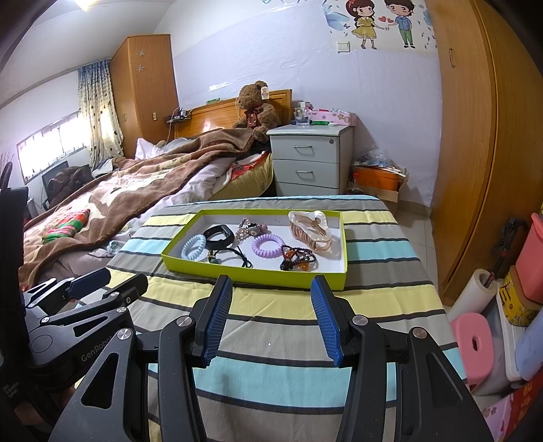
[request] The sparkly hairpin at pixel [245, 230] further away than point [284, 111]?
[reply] nope
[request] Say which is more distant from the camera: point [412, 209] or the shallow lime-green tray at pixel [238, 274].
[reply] point [412, 209]
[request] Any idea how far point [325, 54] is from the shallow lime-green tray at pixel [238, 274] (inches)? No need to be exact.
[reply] 61
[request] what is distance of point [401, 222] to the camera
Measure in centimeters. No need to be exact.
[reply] 119
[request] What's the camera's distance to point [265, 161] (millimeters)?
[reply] 1176
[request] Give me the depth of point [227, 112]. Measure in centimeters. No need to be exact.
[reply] 161
